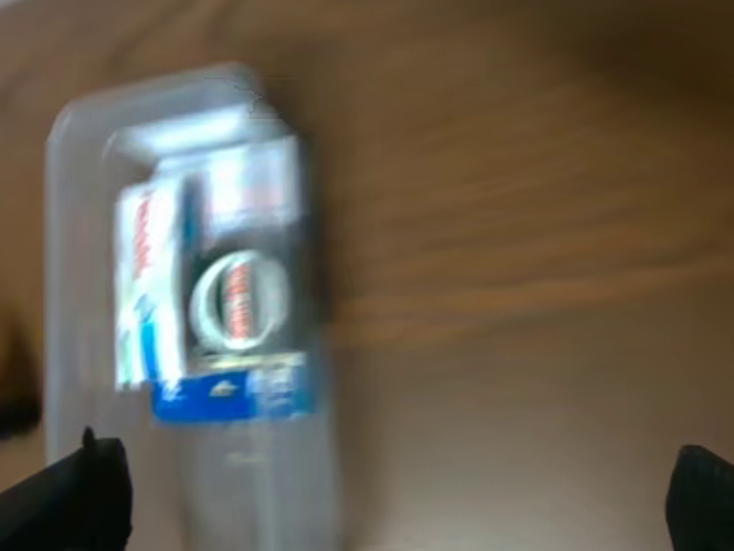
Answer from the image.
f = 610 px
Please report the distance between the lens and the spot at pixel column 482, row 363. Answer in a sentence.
It's roughly 36.2 cm from the lens.

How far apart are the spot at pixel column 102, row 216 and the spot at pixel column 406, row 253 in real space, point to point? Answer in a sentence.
I'd say 18.8 cm.

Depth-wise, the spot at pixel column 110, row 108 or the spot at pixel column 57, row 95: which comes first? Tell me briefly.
Closer: the spot at pixel column 110, row 108

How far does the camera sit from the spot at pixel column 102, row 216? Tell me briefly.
Looks like 38.3 cm.

